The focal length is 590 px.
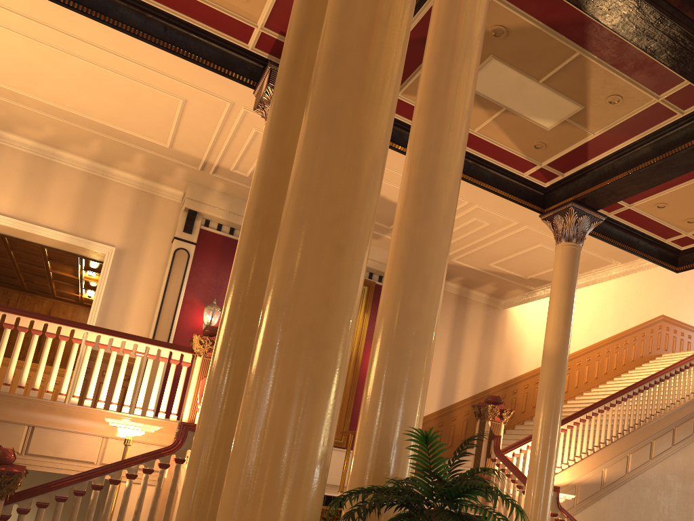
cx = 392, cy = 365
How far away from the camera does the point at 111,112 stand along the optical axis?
846 centimetres

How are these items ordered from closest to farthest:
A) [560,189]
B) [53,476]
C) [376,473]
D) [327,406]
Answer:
[327,406]
[376,473]
[560,189]
[53,476]

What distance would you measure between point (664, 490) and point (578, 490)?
83.1 inches

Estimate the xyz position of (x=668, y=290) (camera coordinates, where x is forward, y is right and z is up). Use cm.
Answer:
(1691, 787, 217)

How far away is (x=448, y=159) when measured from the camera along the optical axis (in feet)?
11.0

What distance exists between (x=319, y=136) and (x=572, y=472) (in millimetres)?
8475

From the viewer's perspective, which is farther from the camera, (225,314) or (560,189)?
(560,189)

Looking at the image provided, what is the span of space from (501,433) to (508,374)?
5246 mm

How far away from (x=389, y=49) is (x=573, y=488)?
856 centimetres

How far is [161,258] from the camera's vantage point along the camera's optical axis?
10.6 m

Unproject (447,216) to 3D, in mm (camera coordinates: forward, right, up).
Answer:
(3332, 295, 841)

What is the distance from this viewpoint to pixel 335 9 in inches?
89.6

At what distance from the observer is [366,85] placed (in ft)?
7.19

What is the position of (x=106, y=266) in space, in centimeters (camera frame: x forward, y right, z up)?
(1009, -494, 170)

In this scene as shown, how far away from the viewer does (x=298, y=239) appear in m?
2.07

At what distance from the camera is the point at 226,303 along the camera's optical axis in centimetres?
286

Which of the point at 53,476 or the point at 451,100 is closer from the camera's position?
the point at 451,100

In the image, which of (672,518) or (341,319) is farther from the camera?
(672,518)

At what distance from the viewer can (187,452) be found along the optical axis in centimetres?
675

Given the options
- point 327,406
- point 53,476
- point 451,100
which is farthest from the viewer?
point 53,476

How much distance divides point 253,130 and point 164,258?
340 cm

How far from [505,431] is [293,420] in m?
12.3

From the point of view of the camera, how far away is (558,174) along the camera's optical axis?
314 inches
